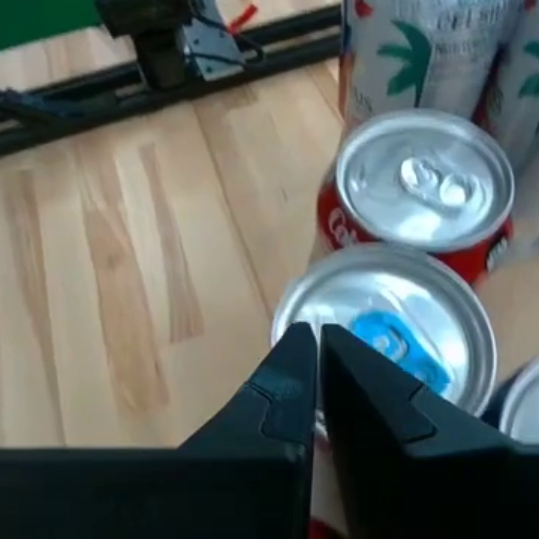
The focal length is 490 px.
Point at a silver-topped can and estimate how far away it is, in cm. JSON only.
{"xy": [378, 289], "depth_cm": 12.1}
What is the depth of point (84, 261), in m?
0.46
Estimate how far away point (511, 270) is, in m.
0.27
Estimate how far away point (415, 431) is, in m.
0.06
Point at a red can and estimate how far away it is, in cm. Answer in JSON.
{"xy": [418, 189], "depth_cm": 15.0}
